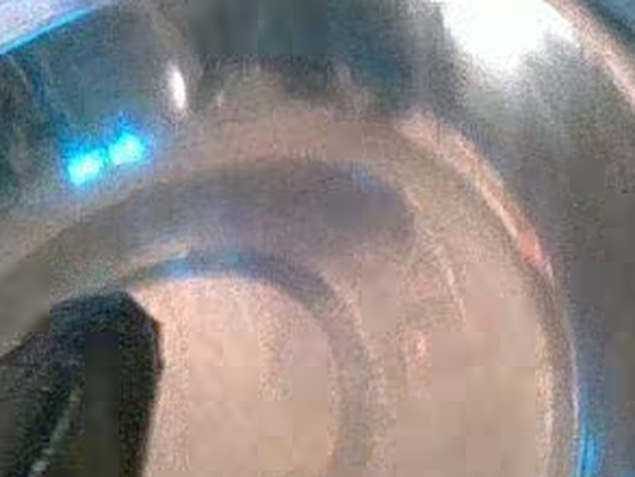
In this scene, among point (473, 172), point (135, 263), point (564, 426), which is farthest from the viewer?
point (135, 263)

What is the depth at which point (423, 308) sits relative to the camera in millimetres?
124

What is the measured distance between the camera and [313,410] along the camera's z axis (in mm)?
122

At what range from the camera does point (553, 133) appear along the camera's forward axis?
112 mm

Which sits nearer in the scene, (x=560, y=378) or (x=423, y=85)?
(x=560, y=378)

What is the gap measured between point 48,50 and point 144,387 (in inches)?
3.68

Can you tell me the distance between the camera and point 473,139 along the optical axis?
13.0cm

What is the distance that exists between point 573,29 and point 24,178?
11.9cm

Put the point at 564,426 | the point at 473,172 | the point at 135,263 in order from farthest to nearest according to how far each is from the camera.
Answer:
the point at 135,263 → the point at 473,172 → the point at 564,426

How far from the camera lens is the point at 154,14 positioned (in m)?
0.165

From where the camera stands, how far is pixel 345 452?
11.5 centimetres

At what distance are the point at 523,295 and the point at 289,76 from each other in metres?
0.065

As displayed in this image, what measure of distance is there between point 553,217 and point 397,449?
0.118 ft

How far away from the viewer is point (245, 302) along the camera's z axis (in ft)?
0.475

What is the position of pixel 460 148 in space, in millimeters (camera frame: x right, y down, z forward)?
(22, -13, 133)

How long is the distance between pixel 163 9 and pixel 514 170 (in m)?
0.077

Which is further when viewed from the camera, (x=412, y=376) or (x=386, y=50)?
(x=386, y=50)

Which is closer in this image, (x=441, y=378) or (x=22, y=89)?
(x=441, y=378)

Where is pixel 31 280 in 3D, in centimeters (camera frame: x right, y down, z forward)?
(-5.8, 0.9, 17.9)

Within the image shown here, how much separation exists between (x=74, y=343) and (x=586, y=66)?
0.065 meters

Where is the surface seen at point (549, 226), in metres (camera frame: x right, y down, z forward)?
(0.030, -0.002, 0.114)

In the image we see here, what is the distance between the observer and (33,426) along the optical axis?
6.8 centimetres

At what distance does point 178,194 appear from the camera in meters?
0.170
